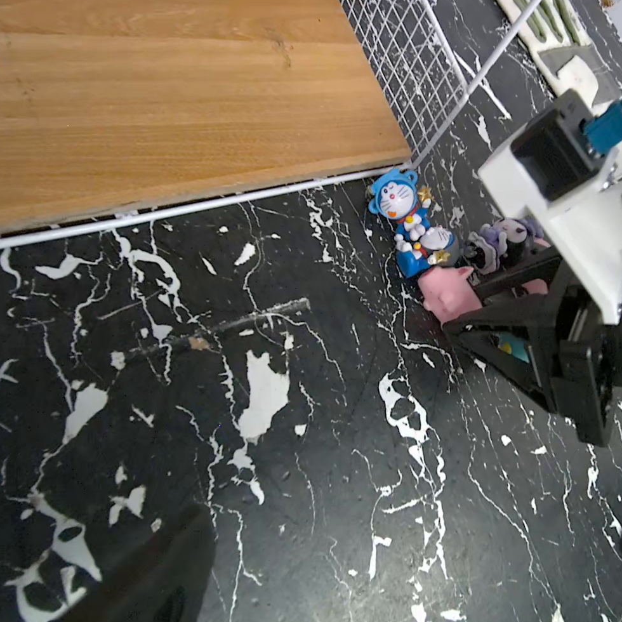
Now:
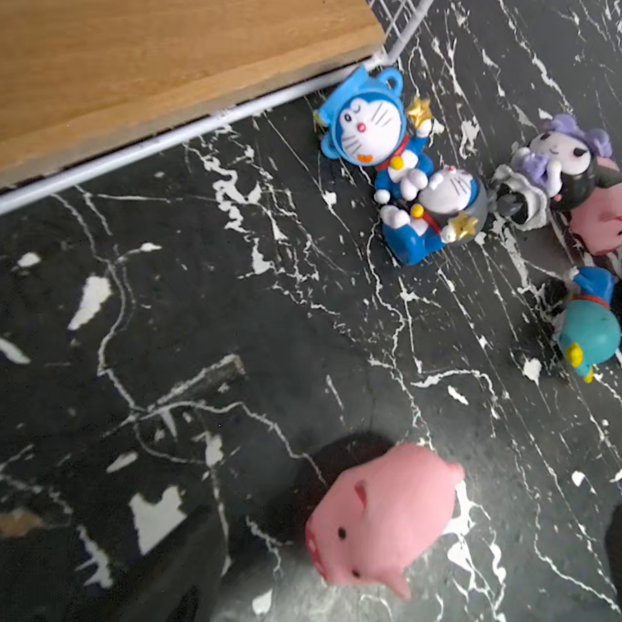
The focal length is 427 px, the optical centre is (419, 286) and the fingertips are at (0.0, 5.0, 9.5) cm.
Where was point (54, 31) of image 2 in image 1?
[256, 132]
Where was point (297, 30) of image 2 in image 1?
[364, 145]
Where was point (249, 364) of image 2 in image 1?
[313, 305]
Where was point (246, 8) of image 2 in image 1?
[340, 132]
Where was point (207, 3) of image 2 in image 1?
[323, 128]
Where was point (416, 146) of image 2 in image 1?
[421, 212]
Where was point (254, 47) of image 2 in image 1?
[342, 150]
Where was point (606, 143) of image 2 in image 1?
[539, 230]
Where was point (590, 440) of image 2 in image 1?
[518, 419]
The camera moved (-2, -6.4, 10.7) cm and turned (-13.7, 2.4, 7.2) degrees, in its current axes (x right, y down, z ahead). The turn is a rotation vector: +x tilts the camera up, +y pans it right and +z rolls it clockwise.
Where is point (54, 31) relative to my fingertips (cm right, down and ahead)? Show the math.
In image 1: (256, 132)
Lens distortion: small
Corrected for the turn = (256, 132) rotated by (13.7, -2.4, -7.2) degrees = (186, 26)
Shift in x = 186 − 54 = 132 px
Pixels from centre = 186 − 419 = -233 px
Depth = (focal length × move right − pixels from centre × move ahead) ÷ shift = (427 × (-2) − (-233) × 10.7) ÷ 132 = (-854 − (-2493.1)) ÷ 132 = 1639.1 ÷ 132 = 12.4 cm
Right of the camera ≈ -10.6 cm
Down from the camera ≈ -7.0 cm
Offset = (right, down, depth) − fingertips = (-10.6, -7.0, 12.4) − (0.0, 5.0, 9.5) = (-10.6, -12.0, 2.9) cm
Would closing now pinch that exact spot? no
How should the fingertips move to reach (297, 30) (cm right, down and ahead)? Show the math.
In image 1: (364, 145)
Lens distortion: small, but non-square pixels can throw off triangulation
Estimated depth ≈ 15.7 cm
Right of the camera ≈ -4.5 cm
Down from the camera ≈ -8.8 cm
Offset = (right, down, depth) − fingertips = (-4.5, -8.8, 15.7) − (0.0, 5.0, 9.5) = (-4.5, -13.8, 6.2) cm
Would closing now pinch that exact spot? no
